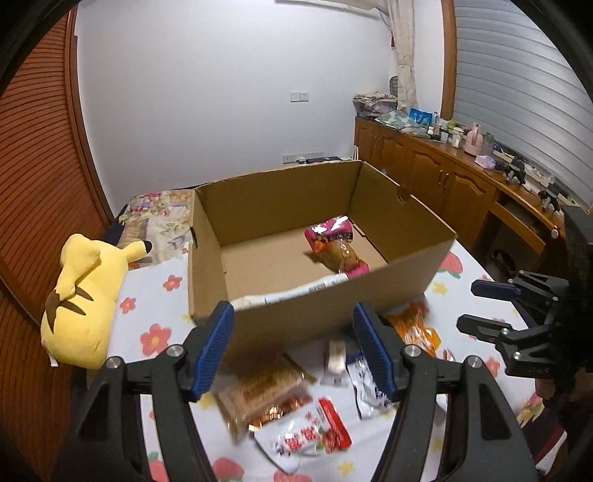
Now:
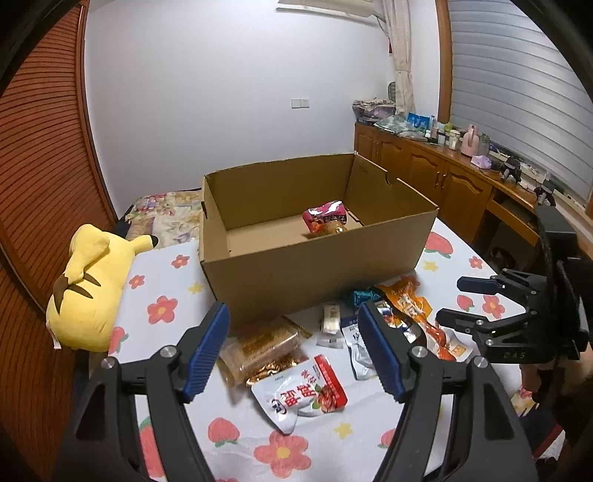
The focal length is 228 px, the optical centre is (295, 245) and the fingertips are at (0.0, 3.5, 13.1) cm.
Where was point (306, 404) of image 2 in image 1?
[309, 447]
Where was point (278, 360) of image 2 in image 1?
[281, 403]
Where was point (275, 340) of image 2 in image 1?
[278, 385]
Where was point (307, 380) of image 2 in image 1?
[311, 422]
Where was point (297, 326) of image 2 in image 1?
[300, 369]
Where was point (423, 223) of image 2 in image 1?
[440, 251]
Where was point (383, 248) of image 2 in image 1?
[396, 283]
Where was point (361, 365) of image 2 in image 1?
[366, 405]
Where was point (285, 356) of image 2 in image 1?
[288, 399]
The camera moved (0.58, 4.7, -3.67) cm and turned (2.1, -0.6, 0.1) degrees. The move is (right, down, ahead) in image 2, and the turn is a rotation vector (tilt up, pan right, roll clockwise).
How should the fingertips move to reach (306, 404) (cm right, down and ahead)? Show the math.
Match in image 1: (309, 447)
Lens distortion: too large to triangulate
Estimated depth ≈ 19.0 cm
Right of the camera ≈ 1.1 cm
Down from the camera ≈ 16.0 cm
From the fingertips = (right, down, depth) - fingertips = (1.1, 16.0, 19.0) - (0.0, 3.5, 13.1) = (1.1, 12.5, 5.9) cm
Would closing now pinch that exact spot? no
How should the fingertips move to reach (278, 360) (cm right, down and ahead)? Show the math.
Match in image 1: (281, 403)
Lens distortion: too large to triangulate
Estimated depth ≈ 22.8 cm
Right of the camera ≈ -1.8 cm
Down from the camera ≈ 12.6 cm
From the fingertips = (right, down, depth) - fingertips = (-1.8, 12.6, 22.8) - (0.0, 3.5, 13.1) = (-1.8, 9.1, 9.7) cm
Would closing now pinch that exact spot? no
